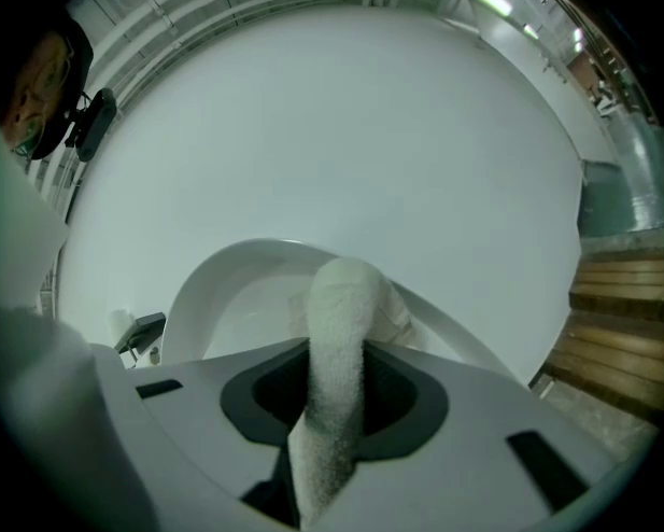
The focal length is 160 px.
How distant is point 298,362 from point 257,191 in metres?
0.33

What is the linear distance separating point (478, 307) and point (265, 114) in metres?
0.68

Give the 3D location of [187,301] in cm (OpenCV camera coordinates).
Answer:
(-18.0, 4.5, 16.4)

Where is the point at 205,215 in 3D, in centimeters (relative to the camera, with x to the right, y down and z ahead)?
(-29.1, -11.2, 31.0)

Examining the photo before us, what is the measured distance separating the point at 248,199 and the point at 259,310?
0.24m

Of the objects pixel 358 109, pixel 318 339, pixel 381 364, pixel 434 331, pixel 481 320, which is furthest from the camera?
pixel 358 109

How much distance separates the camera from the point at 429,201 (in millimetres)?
277

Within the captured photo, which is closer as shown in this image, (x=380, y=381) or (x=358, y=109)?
(x=380, y=381)

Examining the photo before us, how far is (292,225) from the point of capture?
29.1 cm

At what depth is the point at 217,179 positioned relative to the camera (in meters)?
0.32

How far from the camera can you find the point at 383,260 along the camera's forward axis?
276 mm

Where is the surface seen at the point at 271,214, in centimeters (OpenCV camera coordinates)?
(-11.6, -9.8, 29.5)

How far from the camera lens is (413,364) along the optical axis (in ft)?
0.22

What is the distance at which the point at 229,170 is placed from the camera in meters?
0.32

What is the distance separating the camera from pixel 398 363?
69 millimetres

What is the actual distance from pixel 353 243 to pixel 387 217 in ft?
0.27

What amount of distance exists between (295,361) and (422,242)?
284mm

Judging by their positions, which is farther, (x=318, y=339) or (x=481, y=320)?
(x=481, y=320)

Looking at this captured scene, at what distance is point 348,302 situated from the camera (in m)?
0.10

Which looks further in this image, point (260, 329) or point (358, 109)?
point (358, 109)

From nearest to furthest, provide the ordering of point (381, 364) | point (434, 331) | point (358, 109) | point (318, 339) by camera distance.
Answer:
point (381, 364) → point (318, 339) → point (434, 331) → point (358, 109)

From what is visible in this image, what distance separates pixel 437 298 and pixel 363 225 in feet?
0.64

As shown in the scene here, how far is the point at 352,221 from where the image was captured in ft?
0.93
